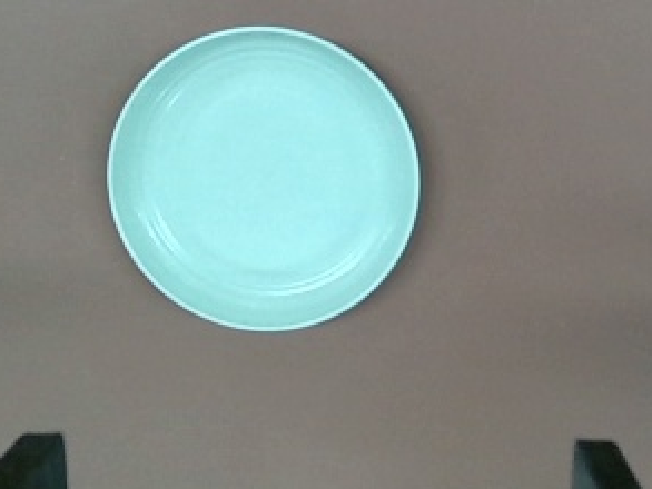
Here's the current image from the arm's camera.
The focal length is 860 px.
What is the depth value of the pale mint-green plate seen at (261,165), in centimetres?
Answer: 56.5 cm
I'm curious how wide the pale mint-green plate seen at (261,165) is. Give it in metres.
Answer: 0.200 m
